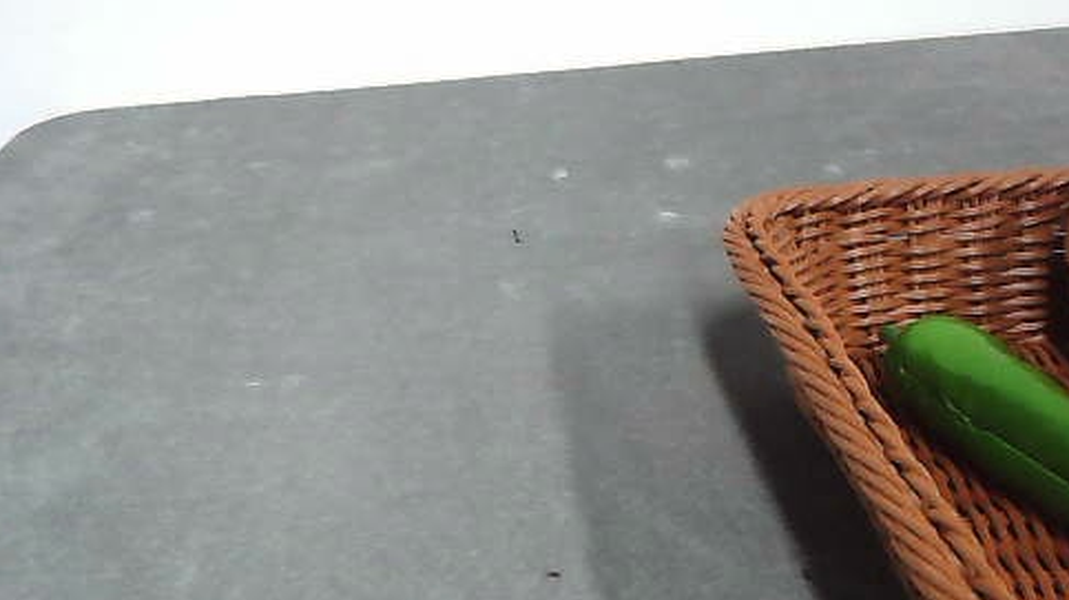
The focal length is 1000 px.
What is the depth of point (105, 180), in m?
0.63
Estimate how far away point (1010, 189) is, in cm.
35.8
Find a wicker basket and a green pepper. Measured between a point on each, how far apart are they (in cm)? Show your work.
Wicker basket: at (835, 260), depth ~ 36.4 cm
Green pepper: at (983, 399), depth ~ 29.5 cm
Gap in the image plane ~ 5.5 cm
Depth gap = 36.4 - 29.5 = 6.9 cm
Straight-line distance = sqrt(gap in the image plane**2 + depth gap**2) = sqrt(5.5**2 + 6.9**2) = 8.8 cm
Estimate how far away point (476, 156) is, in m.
0.60
